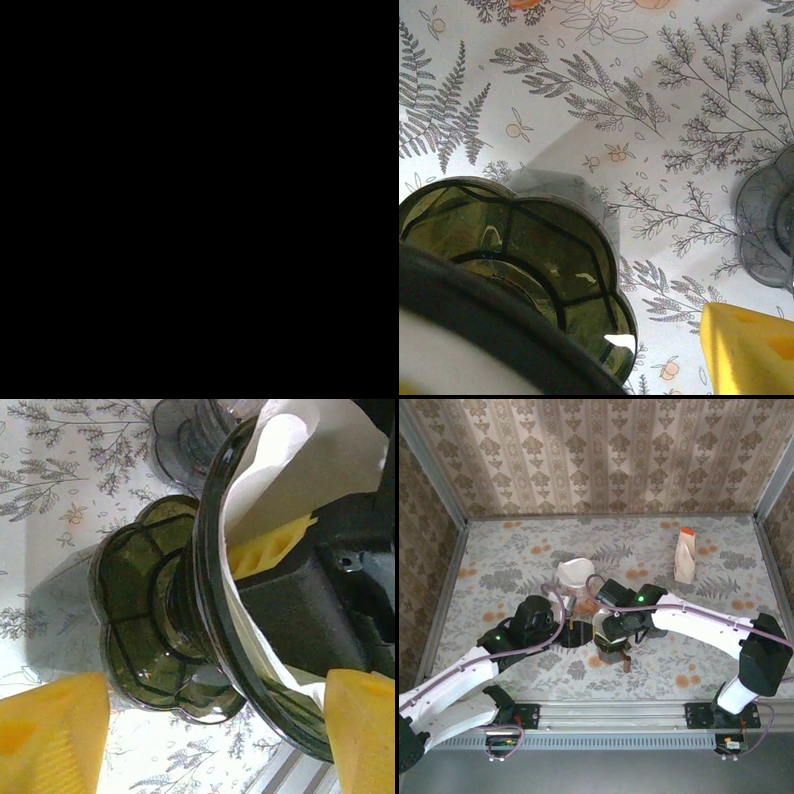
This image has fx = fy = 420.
How far is the green dripper at pixel (147,606) in front of your fingers, counting only the gripper's forward direction (cm)? Number only. Answer: 6.4
How far laterally do the gripper fingers have to travel to be aligned with the green dripper at pixel (147,606) (cm)? Number only. Count right as positive. Answer: -2.6
